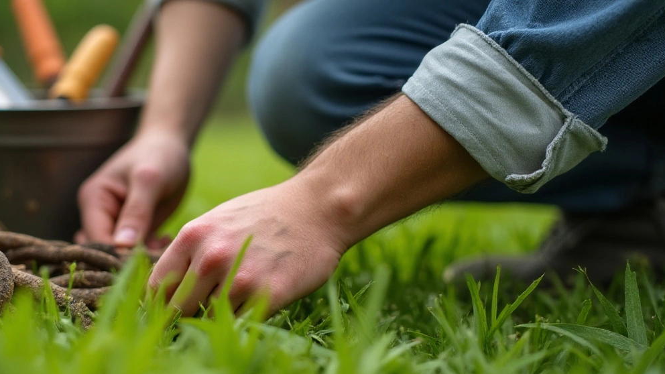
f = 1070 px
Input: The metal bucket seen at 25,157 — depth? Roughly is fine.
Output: 1.16 metres
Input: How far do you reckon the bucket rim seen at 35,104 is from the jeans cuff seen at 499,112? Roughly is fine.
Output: 0.62 metres
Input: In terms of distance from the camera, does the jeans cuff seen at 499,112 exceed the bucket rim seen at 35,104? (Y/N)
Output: N
